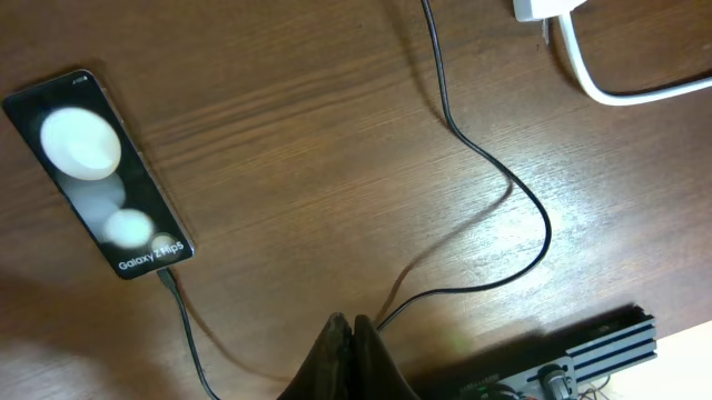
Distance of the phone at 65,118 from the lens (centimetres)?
Roughly 27.0 centimetres.
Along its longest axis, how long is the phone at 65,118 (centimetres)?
Roughly 16.6 centimetres.
